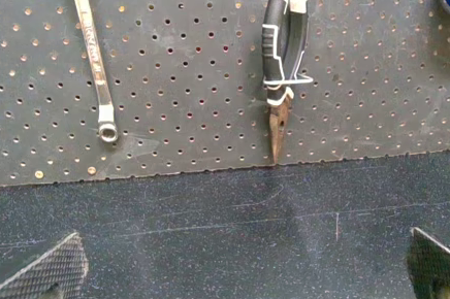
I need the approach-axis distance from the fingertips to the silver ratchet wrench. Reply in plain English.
The remaining forward travel before the fingers are even with the silver ratchet wrench is 20.6 centimetres.

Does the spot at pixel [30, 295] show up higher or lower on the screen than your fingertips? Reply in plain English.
In the 2D image, the spot at pixel [30, 295] appears lower than the fingertips.

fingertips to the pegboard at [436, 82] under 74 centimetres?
Yes

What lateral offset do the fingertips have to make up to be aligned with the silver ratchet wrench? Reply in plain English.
Centering the tool tip on the silver ratchet wrench calls for a sideways translation of 13.8 centimetres to the left.

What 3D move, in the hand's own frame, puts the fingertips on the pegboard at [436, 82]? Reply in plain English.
The hand-frame displacement from the fingertips to the pegboard at [436, 82] is 19.6 centimetres to the right, 4.5 centimetres down and 28.6 centimetres forward.

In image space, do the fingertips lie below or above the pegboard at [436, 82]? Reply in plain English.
The fingertips appear below the pegboard at [436, 82] in the picture.

